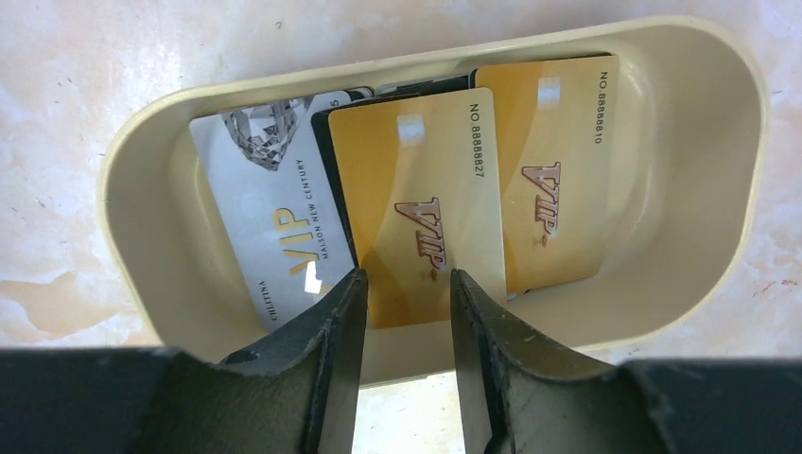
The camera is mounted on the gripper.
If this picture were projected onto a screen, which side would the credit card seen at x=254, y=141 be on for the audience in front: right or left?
left

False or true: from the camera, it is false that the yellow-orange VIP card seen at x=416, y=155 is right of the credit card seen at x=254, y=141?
false

